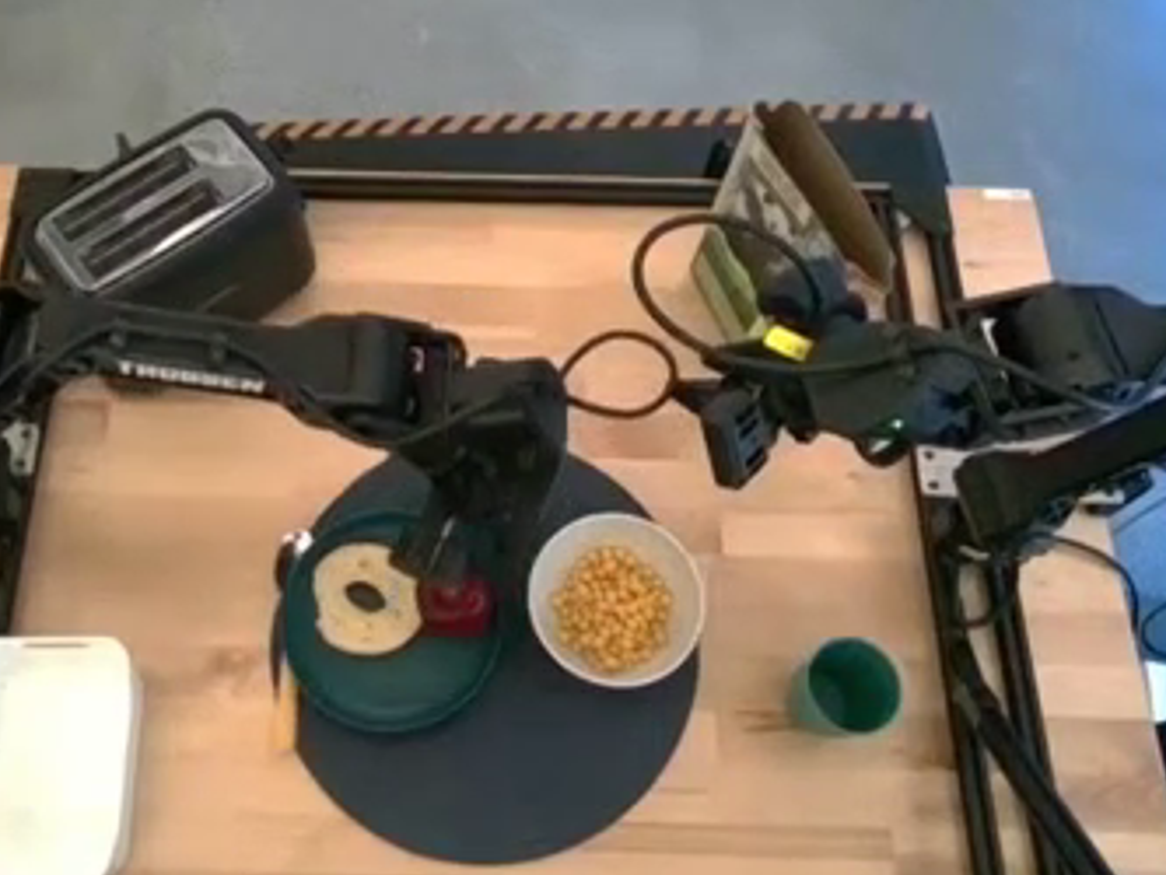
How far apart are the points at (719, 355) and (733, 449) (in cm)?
13.8
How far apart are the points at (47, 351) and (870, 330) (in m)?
0.469
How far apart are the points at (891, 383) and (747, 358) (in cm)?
20.1
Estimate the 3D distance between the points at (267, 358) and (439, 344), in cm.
11.9
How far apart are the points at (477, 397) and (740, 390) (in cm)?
16.6
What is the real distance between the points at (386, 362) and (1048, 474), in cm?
55.2
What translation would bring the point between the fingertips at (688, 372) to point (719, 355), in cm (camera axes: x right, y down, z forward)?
2.2, -1.2, -0.1
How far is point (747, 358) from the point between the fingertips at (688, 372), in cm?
4.2
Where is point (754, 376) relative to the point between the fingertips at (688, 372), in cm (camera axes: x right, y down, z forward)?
4.5, 0.2, -0.9
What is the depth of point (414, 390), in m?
0.761
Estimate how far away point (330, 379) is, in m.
0.691
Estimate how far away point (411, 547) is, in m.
0.831
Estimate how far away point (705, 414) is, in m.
0.675
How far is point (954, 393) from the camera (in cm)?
60.3
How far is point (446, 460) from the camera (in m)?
0.791
